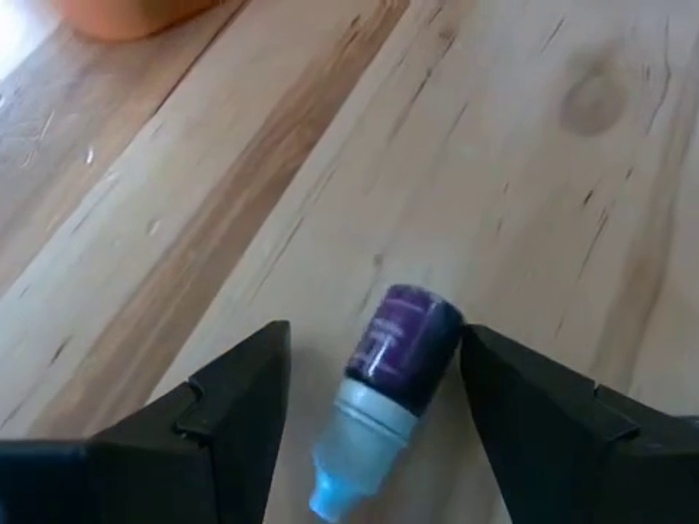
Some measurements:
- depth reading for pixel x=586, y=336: 11.3 cm.
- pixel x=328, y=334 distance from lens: 11.4 cm.
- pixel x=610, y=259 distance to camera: 12.1 cm.
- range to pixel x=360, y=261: 12.0 cm.
